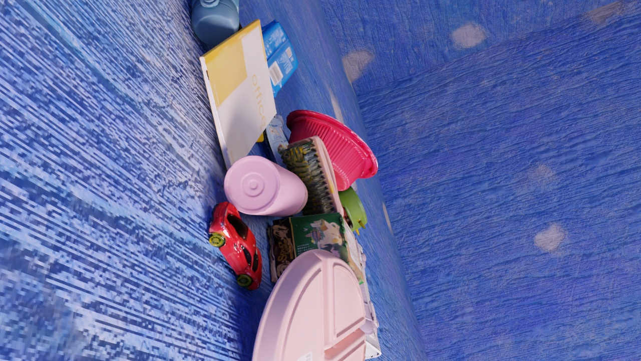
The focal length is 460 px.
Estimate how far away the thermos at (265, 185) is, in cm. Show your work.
Opposite edges: (223, 187), (306, 187)
Physical span across the line of sight ≈ 10.7 cm
Span in the image = 306 - 223 = 83 px
Depth = focal length · physical span / span in the image = 460 · 10.7 / 83 = 59.3 cm
